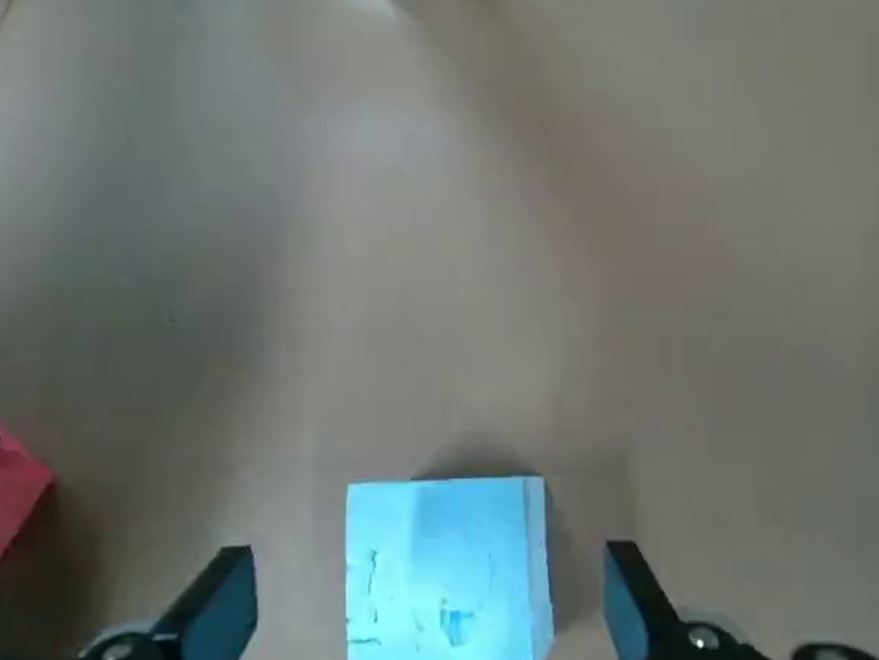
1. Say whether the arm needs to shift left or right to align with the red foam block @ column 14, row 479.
Left.
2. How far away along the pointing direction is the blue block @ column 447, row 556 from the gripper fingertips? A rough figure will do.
~2 centimeters.
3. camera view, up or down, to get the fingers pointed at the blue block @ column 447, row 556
Down.
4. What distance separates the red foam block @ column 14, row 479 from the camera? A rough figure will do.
~27 centimeters.
